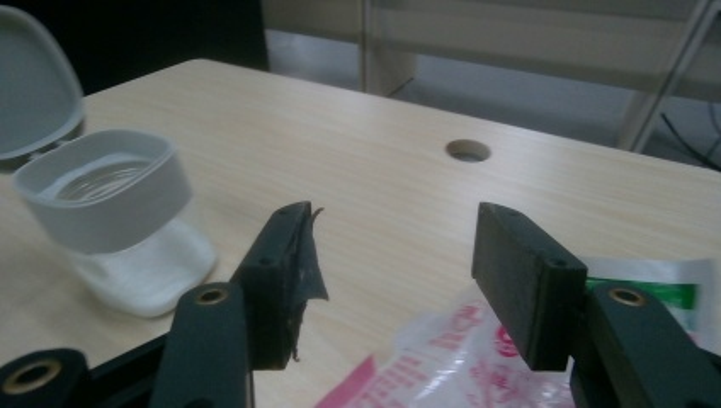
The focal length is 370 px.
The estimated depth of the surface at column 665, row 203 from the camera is 337 mm.
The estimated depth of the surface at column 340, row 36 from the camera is 1830 mm.
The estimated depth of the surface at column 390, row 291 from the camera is 266 mm.
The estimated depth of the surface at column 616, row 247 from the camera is 296 mm.
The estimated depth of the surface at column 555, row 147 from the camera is 420 mm.
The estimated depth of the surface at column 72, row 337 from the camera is 242 mm.
